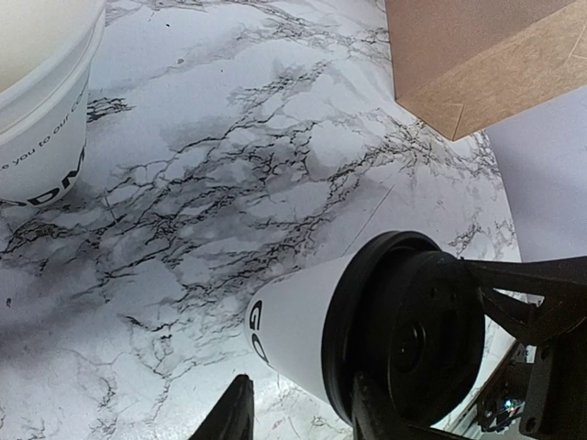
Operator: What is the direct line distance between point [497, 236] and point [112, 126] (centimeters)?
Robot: 50.5
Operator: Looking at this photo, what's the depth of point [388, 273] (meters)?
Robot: 0.104
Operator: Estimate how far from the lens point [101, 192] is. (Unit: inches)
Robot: 6.3
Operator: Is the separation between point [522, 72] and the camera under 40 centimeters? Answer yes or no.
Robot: yes
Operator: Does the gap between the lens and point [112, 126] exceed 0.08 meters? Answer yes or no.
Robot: yes
